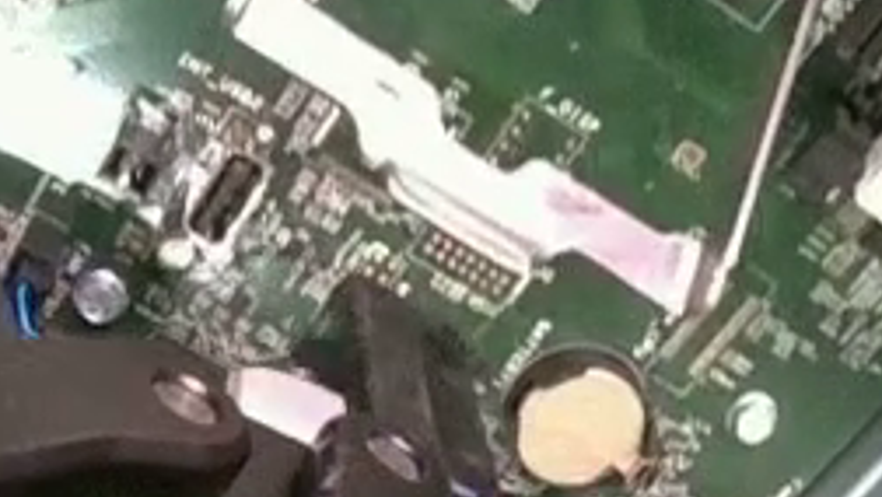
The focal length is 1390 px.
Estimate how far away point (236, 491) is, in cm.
12.0
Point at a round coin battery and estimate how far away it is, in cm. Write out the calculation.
Position in the image: (586, 421)
Opposite edges: (569, 346), (589, 488)
Apparent size = √((589 − 569)² + (488 − 346)²) = 143 px
True size ≈ 2.3 cm
Distance from the camera = focal length × true size / apparent size = 1390 × 2.3 / 143 = 22.4 cm
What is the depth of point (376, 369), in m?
0.144
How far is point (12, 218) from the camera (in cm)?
20.2
